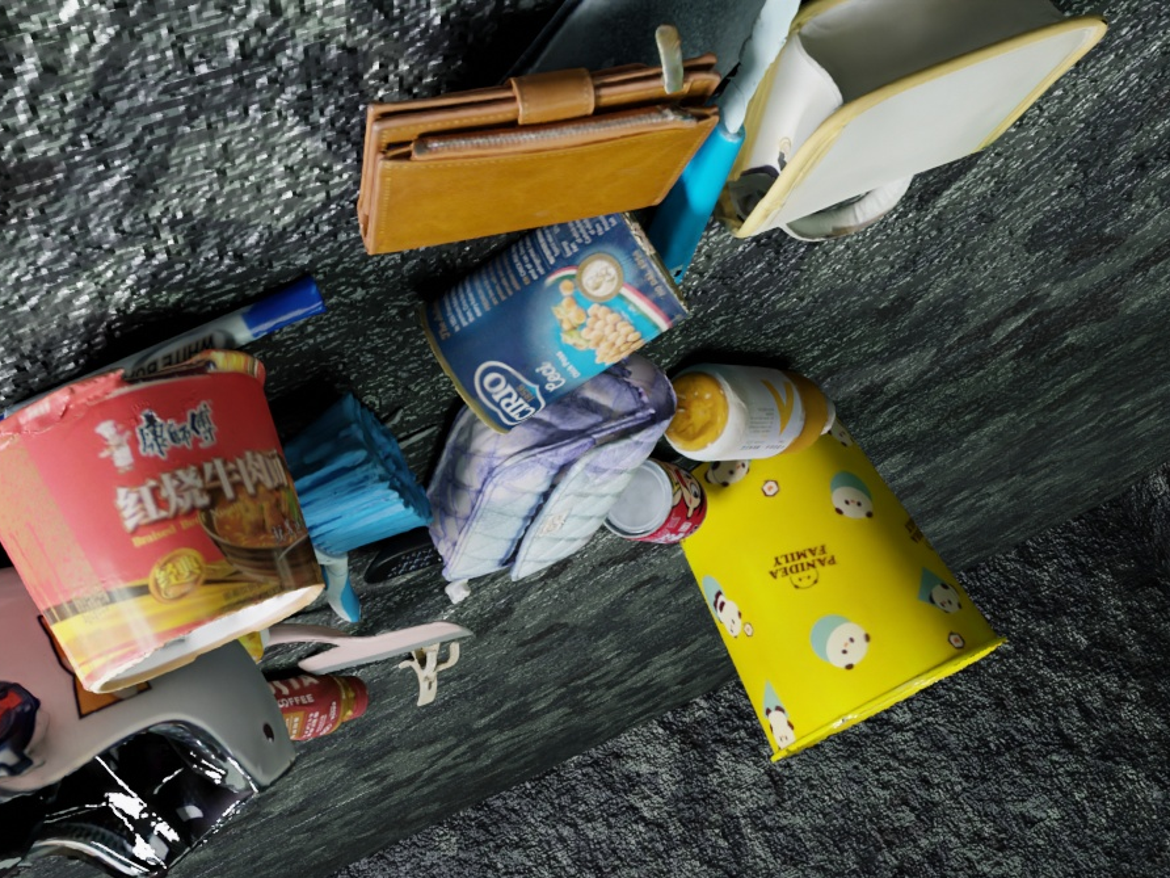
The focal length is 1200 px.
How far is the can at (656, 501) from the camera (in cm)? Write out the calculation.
Opposite edges: (675, 465), (628, 539)
Physical size ≈ 7.2 cm
Size in the image = sqrt((675 - 628)^2 + (539 - 465)^2) = 88 px
Distance from the camera = focal length * physical size / size in the image = 1200 * 7.2 / 88 = 98.2 cm
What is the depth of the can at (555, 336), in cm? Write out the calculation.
Opposite edges: (448, 376), (654, 249)
Physical size ≈ 11.6 cm
Size in the image = sqrt((654 - 448)^2 + (376 - 249)^2) = 242 px
Distance from the camera = focal length * physical size / size in the image = 1200 * 11.6 / 242 = 57.5 cm
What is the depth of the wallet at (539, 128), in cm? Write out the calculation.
Opposite edges: (358, 206), (716, 110)
Physical size ≈ 14.2 cm
Size in the image = sqrt((716 - 358)^2 + (206 - 110)^2) = 371 px
Distance from the camera = focal length * physical size / size in the image = 1200 * 14.2 / 371 = 45.9 cm
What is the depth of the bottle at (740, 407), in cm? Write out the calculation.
Opposite edges: (675, 413), (835, 413)
Physical size ≈ 11.8 cm
Size in the image = 835 - 675 = 160 px
Distance from the camera = focal length * physical size / size in the image = 1200 * 11.8 / 160 = 88.5 cm
